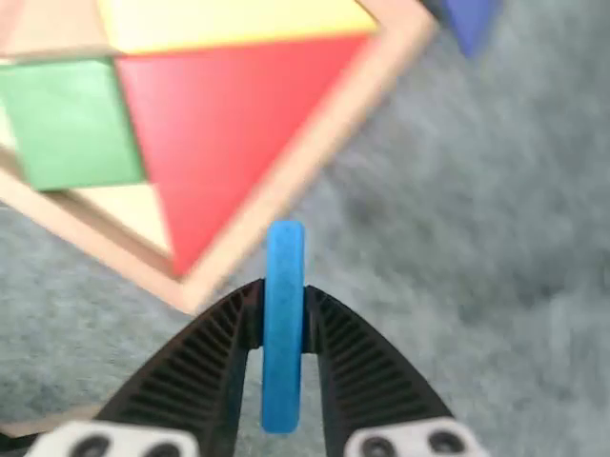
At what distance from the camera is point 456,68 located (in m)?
0.127

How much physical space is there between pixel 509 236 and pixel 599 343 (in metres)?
0.062

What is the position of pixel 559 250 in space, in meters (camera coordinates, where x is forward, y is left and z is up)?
(0.150, -0.089, -0.010)

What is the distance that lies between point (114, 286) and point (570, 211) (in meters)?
0.161

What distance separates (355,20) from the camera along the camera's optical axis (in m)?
0.113

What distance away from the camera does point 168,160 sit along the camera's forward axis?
12.9cm

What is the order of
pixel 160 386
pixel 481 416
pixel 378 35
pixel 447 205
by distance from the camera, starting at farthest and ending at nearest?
1. pixel 481 416
2. pixel 447 205
3. pixel 378 35
4. pixel 160 386

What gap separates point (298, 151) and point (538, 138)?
0.074 meters

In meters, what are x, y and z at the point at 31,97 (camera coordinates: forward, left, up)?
(0.120, 0.074, 0.035)

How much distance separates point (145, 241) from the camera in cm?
14.8

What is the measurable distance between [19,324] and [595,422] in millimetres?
238

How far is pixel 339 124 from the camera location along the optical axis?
0.124 m

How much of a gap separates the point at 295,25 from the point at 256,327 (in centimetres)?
8.0

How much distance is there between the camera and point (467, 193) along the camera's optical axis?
5.61 inches

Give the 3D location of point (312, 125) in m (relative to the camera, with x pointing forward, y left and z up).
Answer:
(0.125, -0.004, 0.028)

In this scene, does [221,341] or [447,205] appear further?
[447,205]

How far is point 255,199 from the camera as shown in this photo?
0.441ft

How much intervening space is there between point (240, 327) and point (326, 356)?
0.022 m

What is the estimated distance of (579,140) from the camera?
0.135 m

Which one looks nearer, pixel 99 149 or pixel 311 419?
pixel 99 149

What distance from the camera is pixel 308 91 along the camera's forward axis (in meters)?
0.121

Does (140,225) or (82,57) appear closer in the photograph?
(82,57)

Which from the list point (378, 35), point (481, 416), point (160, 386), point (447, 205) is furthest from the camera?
point (481, 416)
